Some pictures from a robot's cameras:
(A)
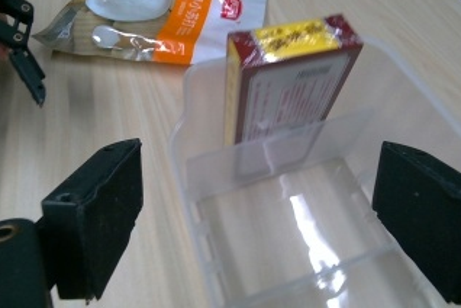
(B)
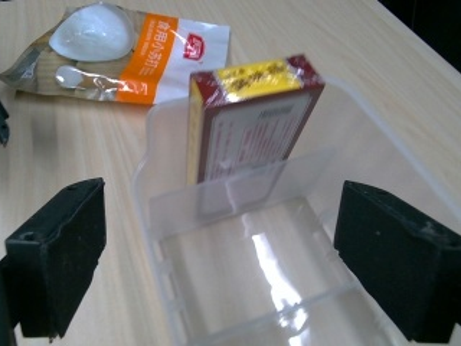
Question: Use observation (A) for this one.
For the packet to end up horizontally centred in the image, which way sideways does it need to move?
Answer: right

